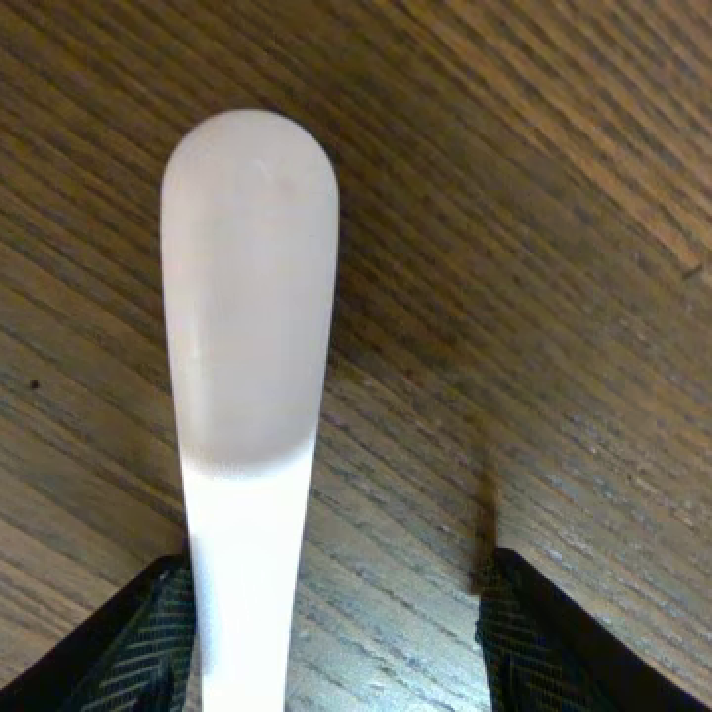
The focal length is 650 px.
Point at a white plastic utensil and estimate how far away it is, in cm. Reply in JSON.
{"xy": [250, 200], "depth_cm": 7.4}
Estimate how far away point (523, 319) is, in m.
0.08
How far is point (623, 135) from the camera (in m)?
0.08
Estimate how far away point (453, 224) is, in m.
0.08
